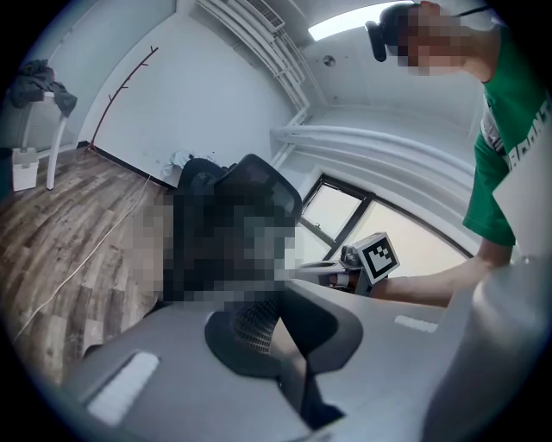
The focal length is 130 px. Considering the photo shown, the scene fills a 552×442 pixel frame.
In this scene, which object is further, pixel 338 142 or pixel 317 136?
pixel 317 136

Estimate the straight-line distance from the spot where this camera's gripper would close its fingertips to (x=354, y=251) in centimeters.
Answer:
18.2

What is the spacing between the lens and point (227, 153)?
2.05 metres

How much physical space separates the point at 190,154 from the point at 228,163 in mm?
741

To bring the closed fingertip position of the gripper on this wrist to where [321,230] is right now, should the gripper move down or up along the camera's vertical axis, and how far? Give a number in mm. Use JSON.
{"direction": "down", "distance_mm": 167}

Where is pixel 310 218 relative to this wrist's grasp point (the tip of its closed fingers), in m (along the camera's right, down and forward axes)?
(0.563, -0.012, 2.027)

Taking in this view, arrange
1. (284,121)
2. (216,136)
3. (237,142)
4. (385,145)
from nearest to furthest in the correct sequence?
1. (385,145)
2. (216,136)
3. (237,142)
4. (284,121)

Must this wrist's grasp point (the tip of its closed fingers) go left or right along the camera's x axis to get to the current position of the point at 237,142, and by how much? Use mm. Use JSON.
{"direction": "left", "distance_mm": 697}

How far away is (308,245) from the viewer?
1946mm

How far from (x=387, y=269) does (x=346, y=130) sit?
5.204 ft

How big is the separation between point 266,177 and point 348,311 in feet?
1.39

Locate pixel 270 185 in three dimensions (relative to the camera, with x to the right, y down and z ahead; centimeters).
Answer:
(-2.3, -11.1, 45.4)

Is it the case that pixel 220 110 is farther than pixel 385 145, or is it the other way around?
pixel 220 110

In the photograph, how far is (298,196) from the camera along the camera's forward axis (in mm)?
509

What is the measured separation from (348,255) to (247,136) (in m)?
2.51

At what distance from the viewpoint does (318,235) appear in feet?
6.21

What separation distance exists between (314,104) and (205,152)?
229.9cm

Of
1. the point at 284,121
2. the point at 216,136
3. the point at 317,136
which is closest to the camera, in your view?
the point at 317,136

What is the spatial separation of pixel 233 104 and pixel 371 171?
2.33 meters

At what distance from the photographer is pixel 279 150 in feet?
8.10

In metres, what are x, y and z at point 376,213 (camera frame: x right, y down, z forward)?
(1.359, -0.037, 1.524)

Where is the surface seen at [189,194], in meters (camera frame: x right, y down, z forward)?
(-0.239, -0.059, 0.314)

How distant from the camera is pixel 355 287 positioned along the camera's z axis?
0.607 feet

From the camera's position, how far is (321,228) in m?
1.96

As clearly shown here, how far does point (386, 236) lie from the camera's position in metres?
0.18

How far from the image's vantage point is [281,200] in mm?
489

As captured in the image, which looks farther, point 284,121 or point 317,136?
point 284,121
